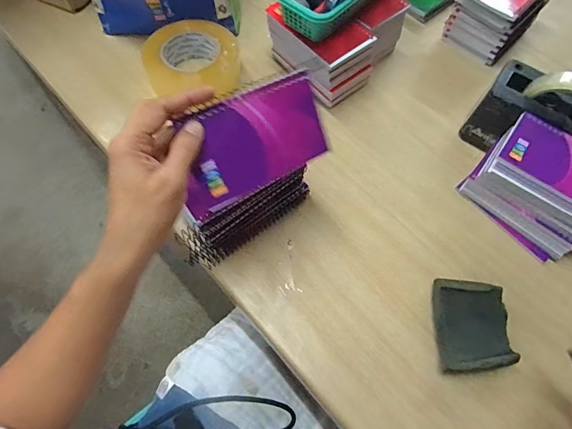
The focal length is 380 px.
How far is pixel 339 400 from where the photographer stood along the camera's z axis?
0.397 metres

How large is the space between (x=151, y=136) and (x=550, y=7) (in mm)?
763

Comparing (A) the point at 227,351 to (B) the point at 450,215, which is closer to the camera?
(B) the point at 450,215

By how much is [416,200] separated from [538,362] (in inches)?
8.31

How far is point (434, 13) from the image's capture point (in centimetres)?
63.9

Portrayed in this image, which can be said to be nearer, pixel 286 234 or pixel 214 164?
pixel 214 164

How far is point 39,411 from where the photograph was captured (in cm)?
30.1

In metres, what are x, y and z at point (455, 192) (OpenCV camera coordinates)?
(0.221, -0.029, 0.500)

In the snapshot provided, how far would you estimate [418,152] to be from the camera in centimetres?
53.2

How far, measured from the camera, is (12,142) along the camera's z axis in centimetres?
160.4

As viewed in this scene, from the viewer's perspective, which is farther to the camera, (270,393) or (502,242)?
(270,393)

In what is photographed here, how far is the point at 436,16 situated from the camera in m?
0.639

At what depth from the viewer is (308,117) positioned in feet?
1.096

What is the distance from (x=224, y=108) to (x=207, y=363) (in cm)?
39.3

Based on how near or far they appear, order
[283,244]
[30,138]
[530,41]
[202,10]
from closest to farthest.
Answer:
[283,244]
[202,10]
[530,41]
[30,138]

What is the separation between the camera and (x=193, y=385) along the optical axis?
0.529 metres

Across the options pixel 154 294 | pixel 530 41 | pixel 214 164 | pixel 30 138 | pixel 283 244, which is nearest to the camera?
pixel 214 164

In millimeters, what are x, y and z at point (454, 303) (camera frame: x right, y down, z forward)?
(181, 95, 420)

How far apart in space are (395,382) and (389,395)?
1.4 cm

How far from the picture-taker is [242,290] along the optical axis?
428 mm

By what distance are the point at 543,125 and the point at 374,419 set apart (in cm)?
37.5

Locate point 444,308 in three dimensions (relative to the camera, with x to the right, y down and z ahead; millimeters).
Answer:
(170, 101, 420)

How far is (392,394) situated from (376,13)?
466 mm
